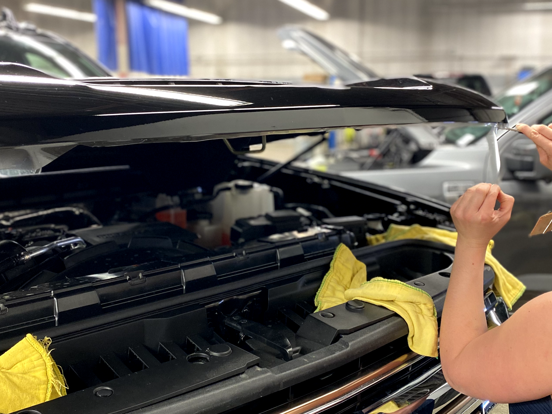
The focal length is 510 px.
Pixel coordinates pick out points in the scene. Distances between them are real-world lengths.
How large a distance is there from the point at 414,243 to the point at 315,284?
1.26 ft

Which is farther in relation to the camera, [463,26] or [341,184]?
[463,26]

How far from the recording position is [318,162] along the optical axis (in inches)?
222

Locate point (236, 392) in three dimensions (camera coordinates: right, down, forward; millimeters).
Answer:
(-64, 297, 819)

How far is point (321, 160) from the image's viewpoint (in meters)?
5.73

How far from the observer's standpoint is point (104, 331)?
975 millimetres

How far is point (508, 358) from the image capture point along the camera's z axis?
852 mm

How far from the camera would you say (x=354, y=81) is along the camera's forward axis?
378 centimetres

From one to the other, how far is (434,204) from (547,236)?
3.06 ft

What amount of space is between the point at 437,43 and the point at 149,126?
55.4 feet

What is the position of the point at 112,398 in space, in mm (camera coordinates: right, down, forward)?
(-251, 293, 780)

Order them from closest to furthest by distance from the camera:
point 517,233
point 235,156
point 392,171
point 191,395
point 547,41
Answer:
point 191,395 < point 235,156 < point 517,233 < point 392,171 < point 547,41

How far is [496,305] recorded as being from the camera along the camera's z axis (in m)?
1.33

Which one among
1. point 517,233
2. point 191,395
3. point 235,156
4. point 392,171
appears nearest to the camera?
point 191,395

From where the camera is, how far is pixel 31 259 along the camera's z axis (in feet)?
3.87

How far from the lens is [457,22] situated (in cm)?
1571

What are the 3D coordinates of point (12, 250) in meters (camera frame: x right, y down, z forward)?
(-0.63, 0.10, 1.22)

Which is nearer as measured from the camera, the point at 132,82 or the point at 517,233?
the point at 132,82

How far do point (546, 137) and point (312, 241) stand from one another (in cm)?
64

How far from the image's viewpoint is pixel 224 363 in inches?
35.0

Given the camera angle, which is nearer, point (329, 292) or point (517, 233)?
point (329, 292)

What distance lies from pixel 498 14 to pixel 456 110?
1617 centimetres

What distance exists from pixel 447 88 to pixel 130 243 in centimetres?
94
